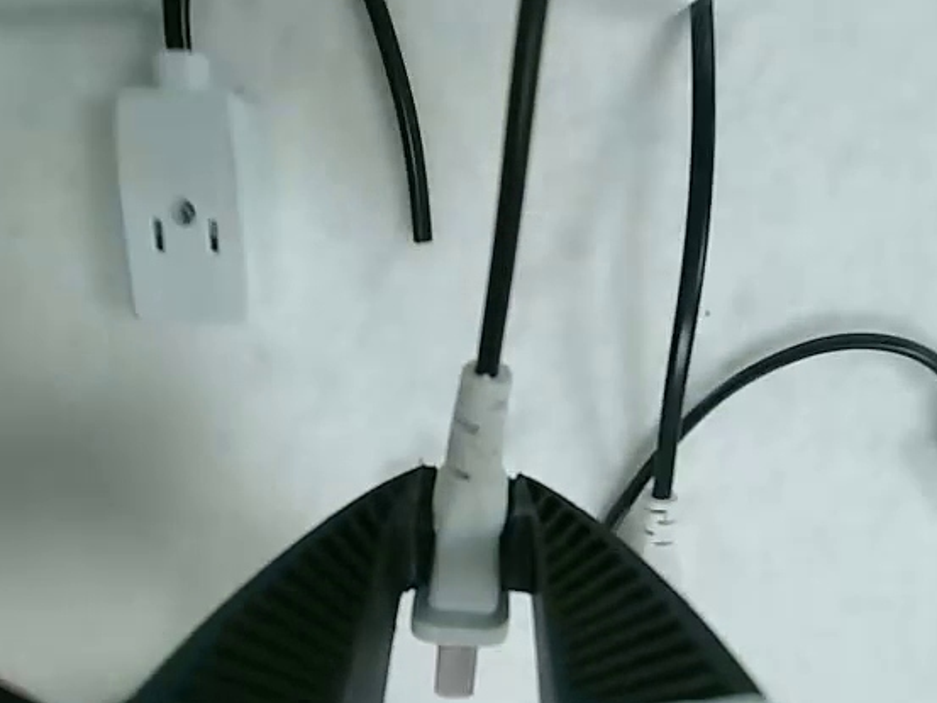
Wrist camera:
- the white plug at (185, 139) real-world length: 6 cm
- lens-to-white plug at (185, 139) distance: 16 cm
